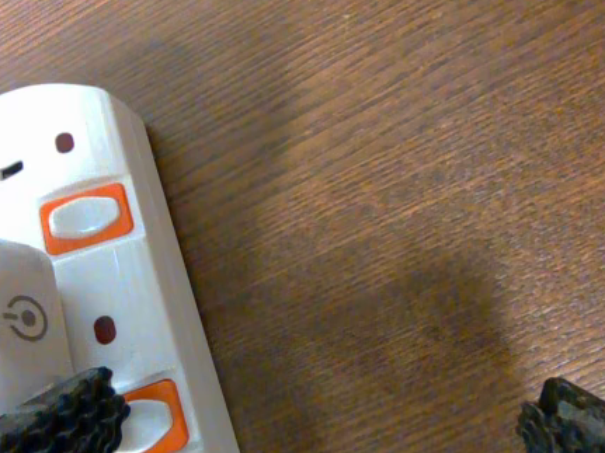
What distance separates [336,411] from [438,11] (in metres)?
0.122

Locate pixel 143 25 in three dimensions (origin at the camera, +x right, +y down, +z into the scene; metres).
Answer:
(-0.059, -0.074, 0.172)

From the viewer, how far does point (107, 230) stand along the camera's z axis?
11.9 cm

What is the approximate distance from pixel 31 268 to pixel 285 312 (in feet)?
0.199

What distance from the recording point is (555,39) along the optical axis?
0.127m

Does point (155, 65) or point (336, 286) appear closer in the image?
point (336, 286)

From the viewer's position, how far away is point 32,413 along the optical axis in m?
0.074

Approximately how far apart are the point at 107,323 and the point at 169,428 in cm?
2.9

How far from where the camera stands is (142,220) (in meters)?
0.121

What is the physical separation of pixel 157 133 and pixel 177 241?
0.042m

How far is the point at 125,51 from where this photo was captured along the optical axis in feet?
0.560

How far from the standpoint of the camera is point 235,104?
5.91 inches

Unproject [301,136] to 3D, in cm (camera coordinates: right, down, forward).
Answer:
(0.0, -2.7, 14.0)

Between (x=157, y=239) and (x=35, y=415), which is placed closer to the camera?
(x=35, y=415)

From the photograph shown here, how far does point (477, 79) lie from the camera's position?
130 millimetres

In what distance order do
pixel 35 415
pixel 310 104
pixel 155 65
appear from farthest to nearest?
pixel 155 65
pixel 310 104
pixel 35 415

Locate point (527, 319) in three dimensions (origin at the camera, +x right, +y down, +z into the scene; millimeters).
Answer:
(55, 23, 108)

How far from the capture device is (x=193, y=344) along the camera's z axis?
0.115m

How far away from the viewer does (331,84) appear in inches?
5.62

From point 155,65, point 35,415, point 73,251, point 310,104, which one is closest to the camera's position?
point 35,415

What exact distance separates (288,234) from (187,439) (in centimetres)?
5.8

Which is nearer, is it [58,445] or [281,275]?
[58,445]

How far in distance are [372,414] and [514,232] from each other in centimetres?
5.9
